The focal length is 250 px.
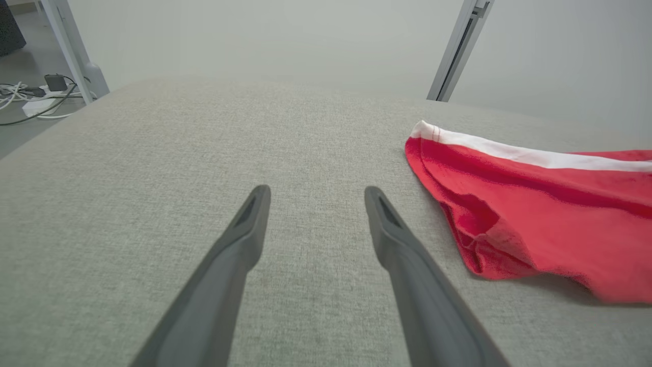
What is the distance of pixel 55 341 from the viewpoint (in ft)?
0.372

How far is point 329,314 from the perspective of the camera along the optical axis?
0.137 meters

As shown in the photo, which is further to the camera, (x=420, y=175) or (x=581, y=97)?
(x=581, y=97)

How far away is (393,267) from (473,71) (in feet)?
2.461

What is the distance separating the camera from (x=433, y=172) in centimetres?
22.8

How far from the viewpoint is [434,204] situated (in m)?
0.204

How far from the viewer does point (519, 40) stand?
592 millimetres

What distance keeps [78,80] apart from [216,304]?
1.078 metres

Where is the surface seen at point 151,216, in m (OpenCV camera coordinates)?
(-0.121, 0.027, 0.171)

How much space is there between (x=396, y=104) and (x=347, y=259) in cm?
26.4

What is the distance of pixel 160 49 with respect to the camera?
66.4cm

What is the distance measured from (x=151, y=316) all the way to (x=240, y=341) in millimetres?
50

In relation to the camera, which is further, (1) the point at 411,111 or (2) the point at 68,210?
(1) the point at 411,111

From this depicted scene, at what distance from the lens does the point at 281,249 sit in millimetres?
161

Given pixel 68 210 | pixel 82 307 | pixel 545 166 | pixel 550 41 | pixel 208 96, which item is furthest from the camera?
pixel 550 41

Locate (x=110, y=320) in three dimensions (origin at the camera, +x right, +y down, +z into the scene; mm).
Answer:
(-111, 74, 123)

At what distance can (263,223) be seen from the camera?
9.0 cm

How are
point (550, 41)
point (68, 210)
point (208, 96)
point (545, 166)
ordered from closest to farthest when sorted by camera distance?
point (68, 210) < point (545, 166) < point (208, 96) < point (550, 41)

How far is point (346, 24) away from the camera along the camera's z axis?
595 millimetres

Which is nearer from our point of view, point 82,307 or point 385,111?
point 82,307

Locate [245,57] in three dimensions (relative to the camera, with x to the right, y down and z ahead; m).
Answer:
(-0.215, -0.321, 0.664)

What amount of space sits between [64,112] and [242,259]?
1.369 m

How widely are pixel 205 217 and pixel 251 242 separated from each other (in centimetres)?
11.1
